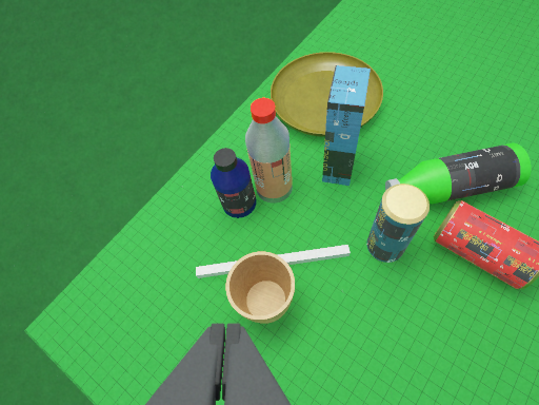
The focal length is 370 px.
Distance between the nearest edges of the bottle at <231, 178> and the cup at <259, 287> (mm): 94
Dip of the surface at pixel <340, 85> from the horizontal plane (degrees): 0
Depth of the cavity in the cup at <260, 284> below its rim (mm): 75
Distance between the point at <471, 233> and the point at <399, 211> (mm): 128
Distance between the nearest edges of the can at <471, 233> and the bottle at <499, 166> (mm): 11
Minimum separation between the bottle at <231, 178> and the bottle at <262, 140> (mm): 5
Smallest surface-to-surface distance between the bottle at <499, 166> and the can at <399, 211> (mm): 35
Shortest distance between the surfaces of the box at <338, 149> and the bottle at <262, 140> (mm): 49
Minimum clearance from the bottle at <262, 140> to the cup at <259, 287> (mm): 113
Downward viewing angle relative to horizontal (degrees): 61
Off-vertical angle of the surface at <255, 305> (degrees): 89
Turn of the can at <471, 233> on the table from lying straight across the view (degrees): 38
